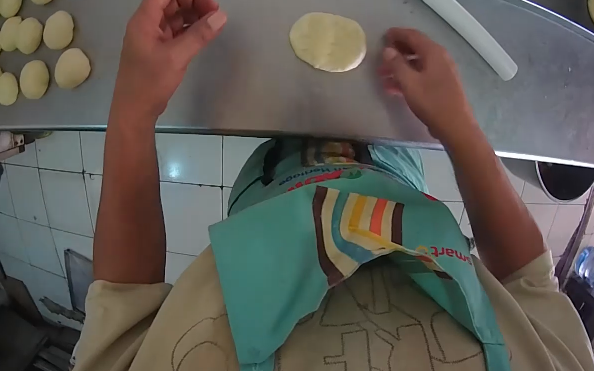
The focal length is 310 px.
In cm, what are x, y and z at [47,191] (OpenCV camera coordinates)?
(-157.5, 7.0, 147.5)

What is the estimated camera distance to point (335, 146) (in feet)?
1.537

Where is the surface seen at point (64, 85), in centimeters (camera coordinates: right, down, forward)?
(-35.9, -14.9, 35.4)

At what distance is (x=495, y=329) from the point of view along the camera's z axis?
18.2 cm

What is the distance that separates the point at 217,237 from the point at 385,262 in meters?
0.139

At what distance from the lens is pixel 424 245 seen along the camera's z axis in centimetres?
25.3

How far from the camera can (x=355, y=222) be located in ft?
0.932

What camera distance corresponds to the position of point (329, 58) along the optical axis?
13.76 inches

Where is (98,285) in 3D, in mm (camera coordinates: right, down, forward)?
(-209, 111, 264)

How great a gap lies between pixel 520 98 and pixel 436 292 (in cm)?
36.2

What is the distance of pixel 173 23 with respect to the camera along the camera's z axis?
0.850 feet

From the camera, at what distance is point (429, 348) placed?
175 millimetres

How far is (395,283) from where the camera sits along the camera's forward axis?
231mm

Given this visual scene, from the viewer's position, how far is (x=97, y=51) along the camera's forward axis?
367 millimetres
